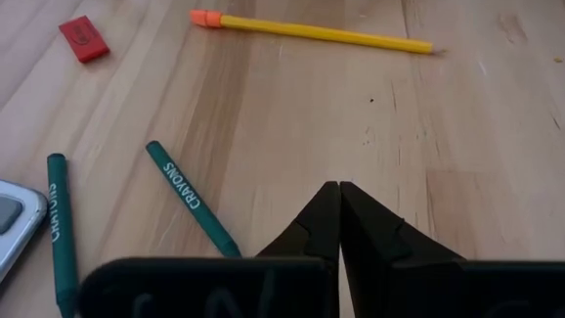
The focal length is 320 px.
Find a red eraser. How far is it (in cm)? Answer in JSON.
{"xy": [83, 38], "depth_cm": 21.8}
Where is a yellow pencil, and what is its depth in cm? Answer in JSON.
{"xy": [313, 32], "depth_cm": 22.8}
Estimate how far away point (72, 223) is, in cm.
15.7
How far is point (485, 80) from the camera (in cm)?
21.5
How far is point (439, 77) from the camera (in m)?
0.215
